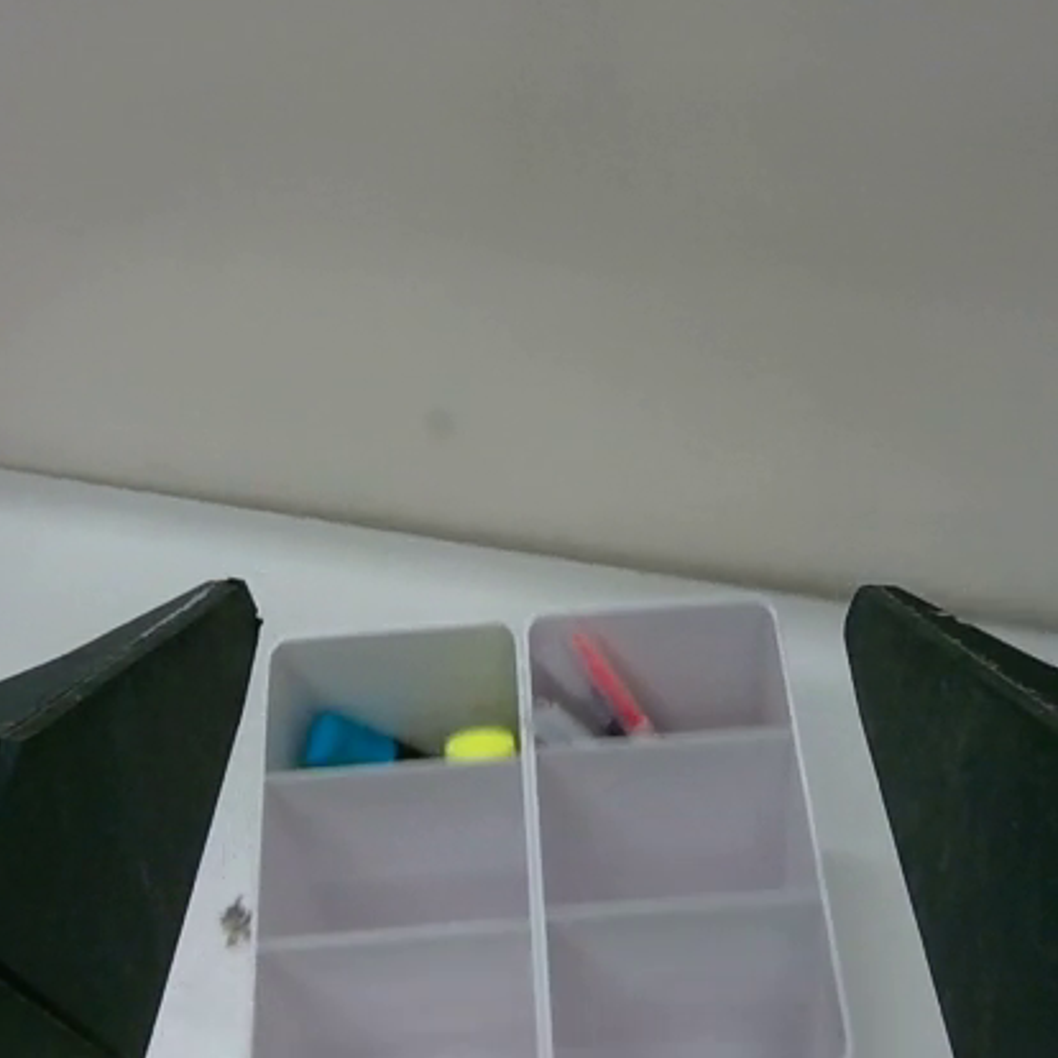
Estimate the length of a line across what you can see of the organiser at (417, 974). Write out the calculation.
Actual size ≈ 19.2 cm
Edge pixels: (264, 842), (813, 842)
Size in the image = 813 − 264 = 549 px
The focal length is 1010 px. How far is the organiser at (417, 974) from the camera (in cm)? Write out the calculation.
Distance from the camera = focal length × actual size ÷ size in the image = 1010 × 19.2 ÷ 549 = 35.3 cm
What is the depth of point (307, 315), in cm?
56.0
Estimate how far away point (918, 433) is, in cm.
49.2
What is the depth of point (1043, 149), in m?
0.395
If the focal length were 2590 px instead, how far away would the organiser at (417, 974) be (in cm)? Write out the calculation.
Distance from the camera = focal length × actual size ÷ size in the image = 2590 × 19.2 ÷ 549 = 90.6 cm
